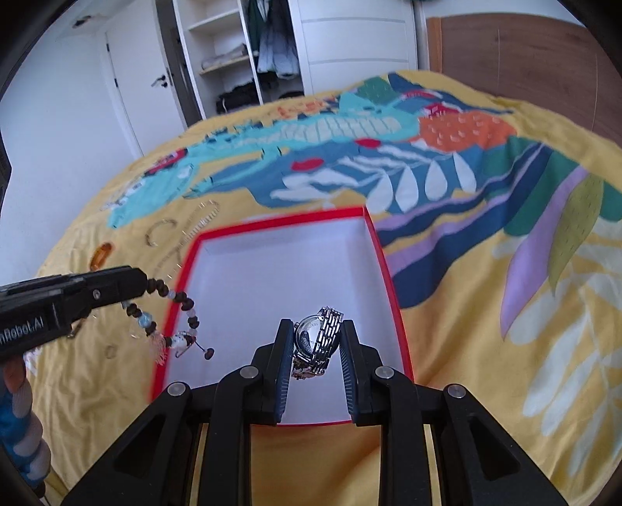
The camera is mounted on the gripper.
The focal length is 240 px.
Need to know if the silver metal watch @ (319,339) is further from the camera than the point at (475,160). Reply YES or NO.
NO.
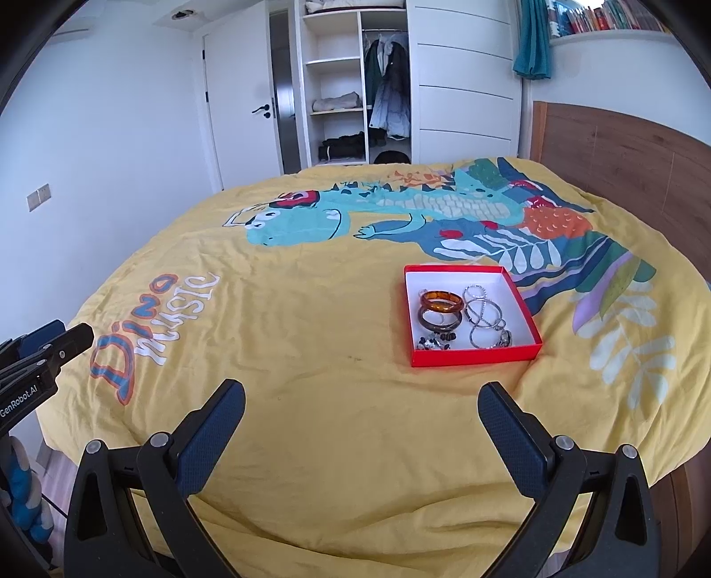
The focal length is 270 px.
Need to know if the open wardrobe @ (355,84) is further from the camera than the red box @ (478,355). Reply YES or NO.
YES.
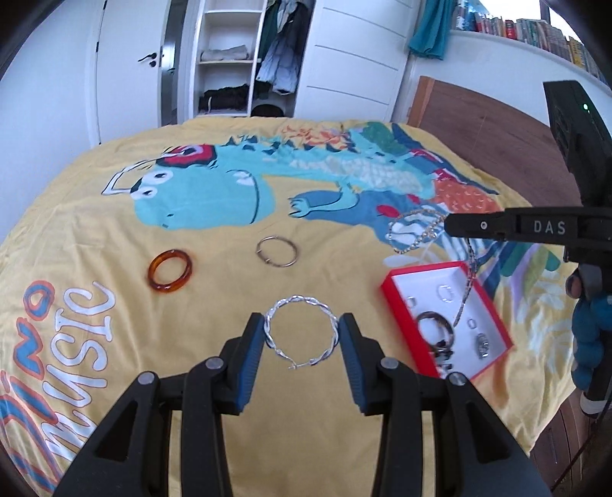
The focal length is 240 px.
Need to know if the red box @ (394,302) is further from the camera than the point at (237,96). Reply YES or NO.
NO.
